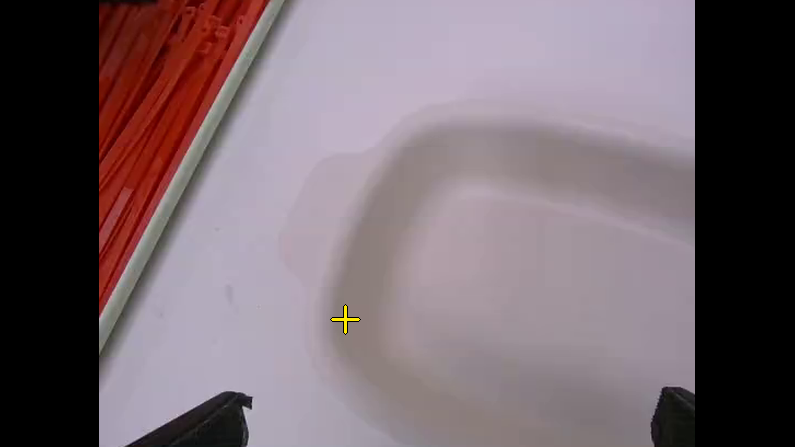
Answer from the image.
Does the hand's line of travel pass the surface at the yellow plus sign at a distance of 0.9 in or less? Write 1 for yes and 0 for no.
0
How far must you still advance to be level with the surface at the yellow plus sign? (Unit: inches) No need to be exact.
Moving straight along its axis, the tool tip reaches the level of the surface at the yellow plus sign after 3 in.
